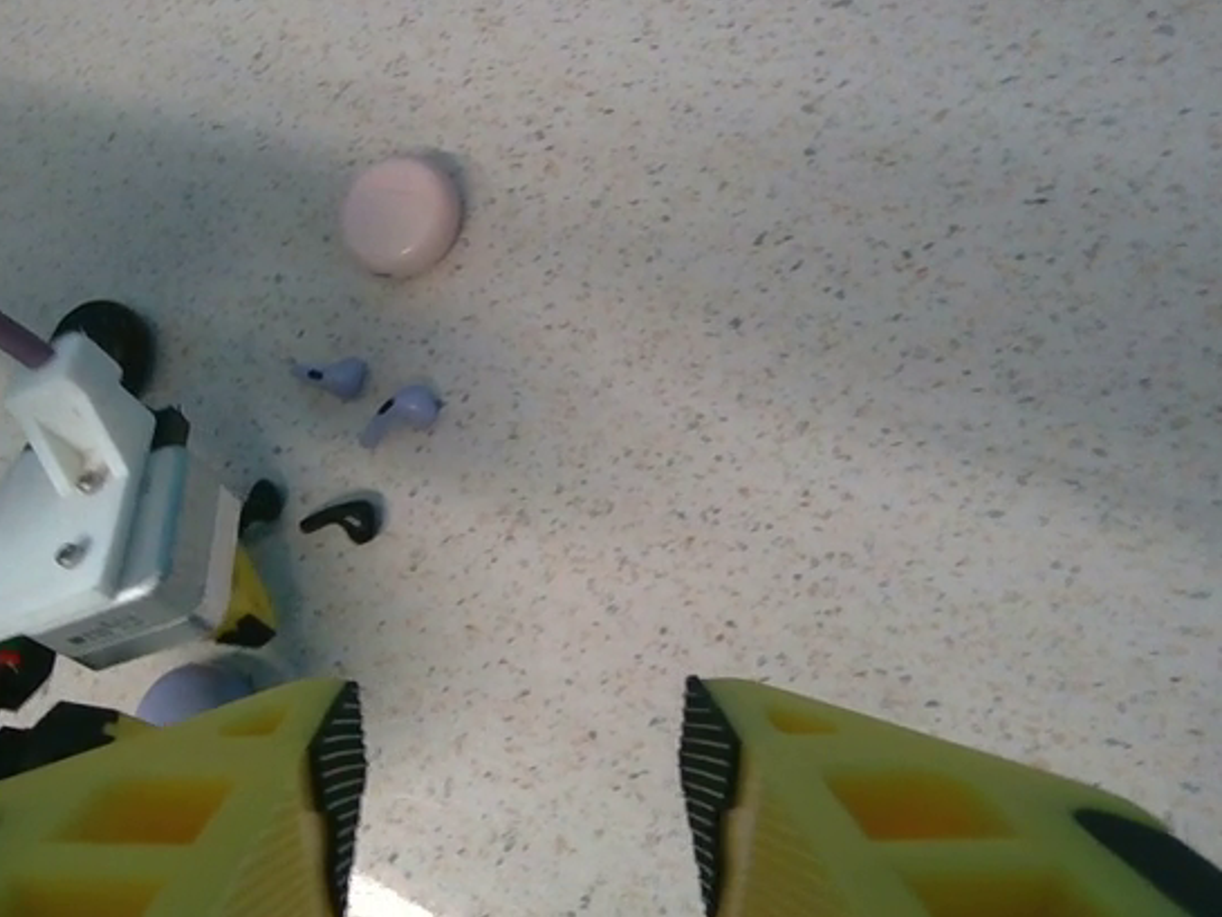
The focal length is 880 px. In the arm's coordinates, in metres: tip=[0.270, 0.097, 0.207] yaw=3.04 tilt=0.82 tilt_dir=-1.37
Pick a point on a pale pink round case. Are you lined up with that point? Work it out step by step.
Pale pink round case: at (402, 214)
Where the gripper would land if lowered vertically: (715, 689)
Gap right in the image ≈ -0.101 m
Gap up in the image ≈ 0.173 m
Image right, in the arm's axes = (cos(yaw), sin(yaw)) = (cos(3.04), sin(3.04)) = (-0.995, 0.101)
Image up, in the arm's axes = (-sin(yaw), cos(yaw)) = (-0.101, -0.995)
Move = gap right × image right + gap up × image up = -0.101 × (-0.995, 0.101) + 0.173 × (-0.101, -0.995) = (0.083, -0.182) m
New position = tip + move = (0.270, 0.097) + (0.083, -0.182) = (0.353, -0.085) m
Distance to move = √(0.083² + (-0.182)²) = 0.200 m
Lined up (within 0.02 m)? 0.200 ≥ 0.02, so no
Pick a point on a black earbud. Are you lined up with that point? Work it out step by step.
Black earbud: at (344, 516)
Where the gripper would land if lowered vertically: (715, 689)
Gap right in the image ≈ -0.128 m
Gap up in the image ≈ 0.061 m
Image right, in the arm's axes = (cos(yaw), sin(yaw)) = (cos(3.04), sin(3.04)) = (-0.995, 0.101)
Image up, in the arm's axes = (-sin(yaw), cos(yaw)) = (-0.101, -0.995)
Move = gap right × image right + gap up × image up = -0.128 × (-0.995, 0.101) + 0.061 × (-0.101, -0.995) = (0.121, -0.074) m
New position = tip + move = (0.270, 0.097) + (0.121, -0.074) = (0.391, 0.023) m
Distance to move = √(0.121² + (-0.074)²) = 0.142 m
Lined up (within 0.02 m)? 0.142 ≥ 0.02, so no
